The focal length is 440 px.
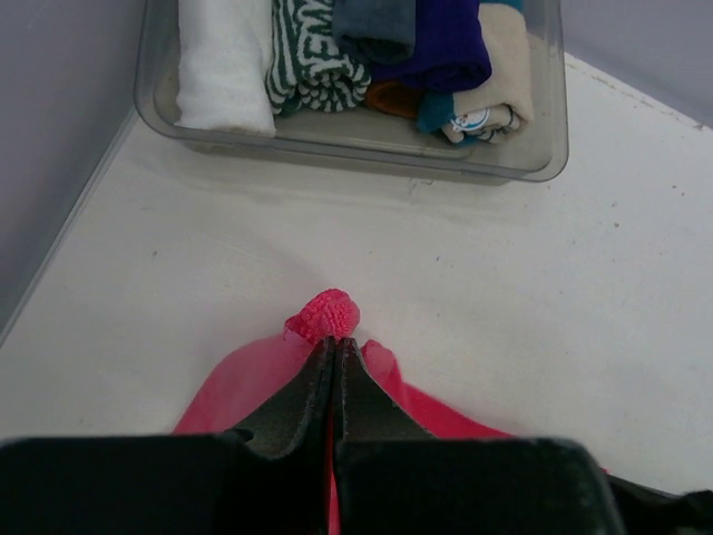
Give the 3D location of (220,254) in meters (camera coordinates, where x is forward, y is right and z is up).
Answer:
(0.446, -0.148, 0.017)

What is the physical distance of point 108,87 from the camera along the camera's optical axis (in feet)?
1.445

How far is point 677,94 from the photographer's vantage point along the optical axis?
1.959ft

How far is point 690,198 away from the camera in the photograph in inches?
22.81

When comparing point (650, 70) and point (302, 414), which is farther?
point (650, 70)

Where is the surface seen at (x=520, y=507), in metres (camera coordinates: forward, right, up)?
(0.030, 0.011, -0.017)

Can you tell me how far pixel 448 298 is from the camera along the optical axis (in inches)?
19.14

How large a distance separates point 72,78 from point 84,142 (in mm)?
62

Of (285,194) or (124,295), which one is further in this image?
(285,194)

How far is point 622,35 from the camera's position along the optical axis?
55.3cm

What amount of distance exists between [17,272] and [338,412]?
450 millimetres

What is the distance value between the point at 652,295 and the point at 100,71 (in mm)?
673

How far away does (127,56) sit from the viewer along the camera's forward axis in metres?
0.453

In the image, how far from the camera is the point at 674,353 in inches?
20.90

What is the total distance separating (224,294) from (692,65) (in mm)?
648

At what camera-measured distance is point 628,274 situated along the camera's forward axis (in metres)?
0.539

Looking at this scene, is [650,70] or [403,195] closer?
[403,195]
